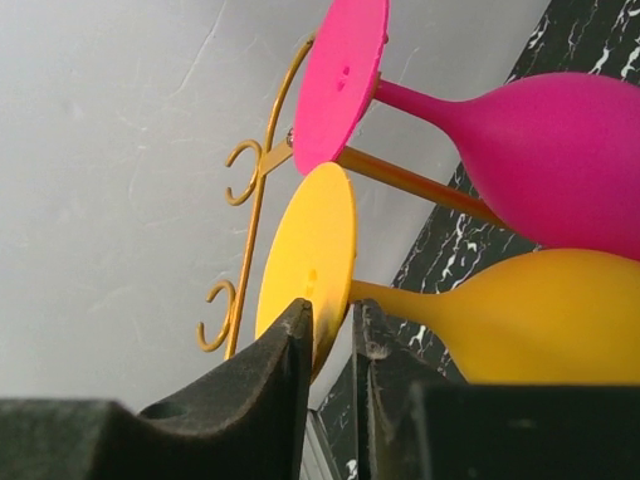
From the camera, how far is point column 416, row 160?
[a] 0.075 m
[b] 0.678 m
[c] 0.156 m
[d] 0.325 m
[b] 0.678 m
Depth to point column 50, row 10, please.
[a] 1.035 m
[b] 0.507 m
[c] 2.115 m
[b] 0.507 m
Tell me how far into the scene point column 371, row 25 sits, measured from the camera.
[a] 0.108 m
[b] 0.168 m
[b] 0.168 m
How far away does point column 182, row 234 sit from the point where this was shot?
[a] 0.639 m
[b] 0.416 m
[a] 0.639 m
